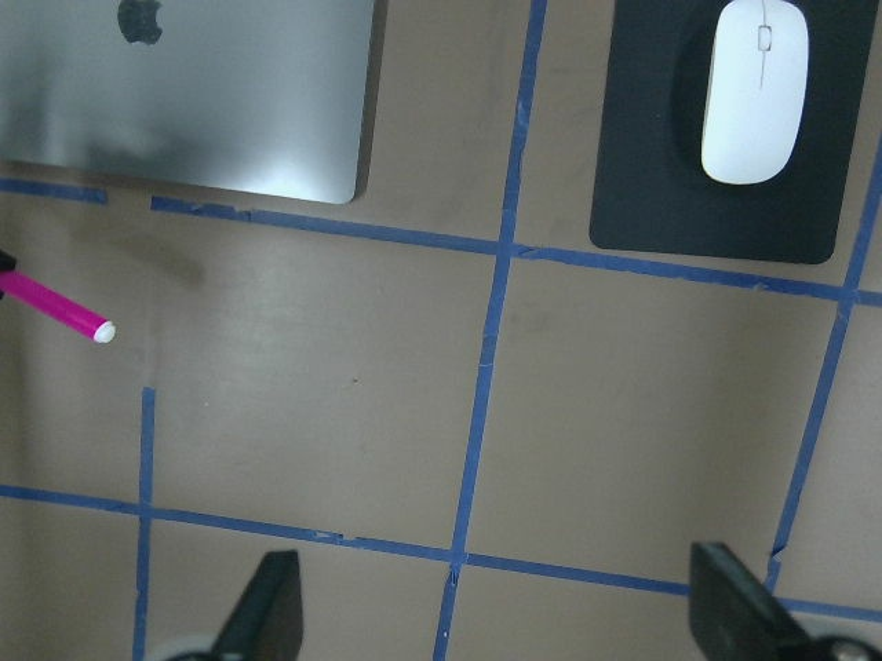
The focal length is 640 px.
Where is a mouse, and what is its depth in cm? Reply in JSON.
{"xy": [758, 76], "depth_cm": 38.9}
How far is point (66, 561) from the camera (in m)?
0.509
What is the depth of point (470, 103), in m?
0.423
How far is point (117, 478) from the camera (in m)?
0.492
